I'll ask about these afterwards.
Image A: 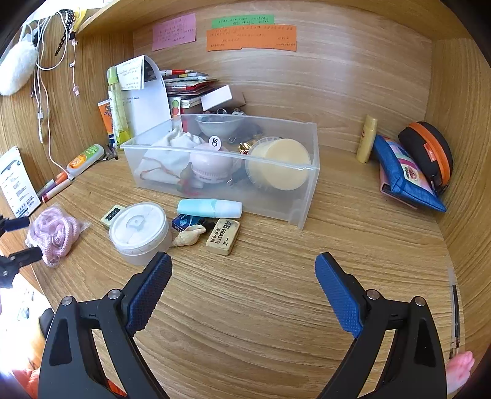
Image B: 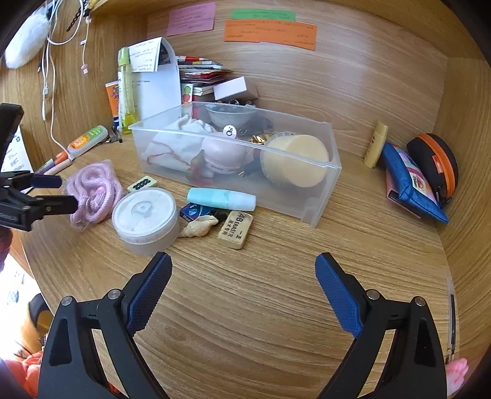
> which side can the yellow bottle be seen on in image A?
Right
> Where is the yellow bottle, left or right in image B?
Right
